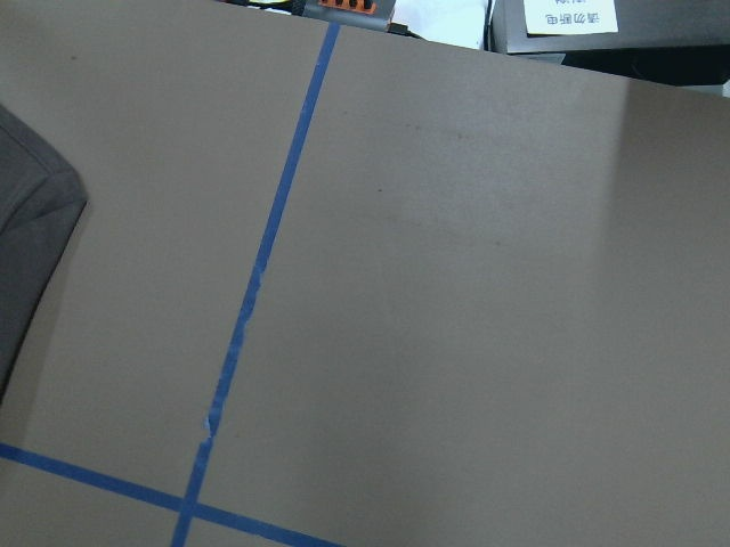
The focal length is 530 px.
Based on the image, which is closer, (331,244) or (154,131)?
(331,244)

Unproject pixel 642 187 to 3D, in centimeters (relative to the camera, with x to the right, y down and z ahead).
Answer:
(21.3, -6.5, 40.6)

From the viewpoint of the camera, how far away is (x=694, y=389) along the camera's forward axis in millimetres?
374

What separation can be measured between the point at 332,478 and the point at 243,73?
1.092ft

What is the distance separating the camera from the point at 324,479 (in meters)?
0.38

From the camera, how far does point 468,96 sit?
1.410 ft

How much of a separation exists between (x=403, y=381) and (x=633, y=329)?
172 millimetres

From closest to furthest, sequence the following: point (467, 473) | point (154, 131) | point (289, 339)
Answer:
point (467, 473), point (289, 339), point (154, 131)

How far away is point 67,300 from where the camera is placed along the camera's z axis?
416 millimetres

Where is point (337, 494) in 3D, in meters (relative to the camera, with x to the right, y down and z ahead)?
(-0.021, 0.158, 0.374)

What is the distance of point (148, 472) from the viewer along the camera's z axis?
38.5 cm

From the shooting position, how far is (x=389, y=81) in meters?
0.44

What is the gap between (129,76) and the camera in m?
0.45

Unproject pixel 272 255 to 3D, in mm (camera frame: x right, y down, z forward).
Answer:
(-74, -13, 413)

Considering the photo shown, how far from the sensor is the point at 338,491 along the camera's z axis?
374 millimetres

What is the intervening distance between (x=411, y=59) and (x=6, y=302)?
0.38m

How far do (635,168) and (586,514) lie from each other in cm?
25.9

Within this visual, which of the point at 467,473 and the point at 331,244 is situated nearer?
the point at 467,473

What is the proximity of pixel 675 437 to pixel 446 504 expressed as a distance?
16.7cm

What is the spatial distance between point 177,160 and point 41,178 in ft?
0.38

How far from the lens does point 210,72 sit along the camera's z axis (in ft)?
1.47

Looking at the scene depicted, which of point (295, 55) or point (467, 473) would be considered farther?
point (295, 55)

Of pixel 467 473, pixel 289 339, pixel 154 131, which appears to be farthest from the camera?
pixel 154 131
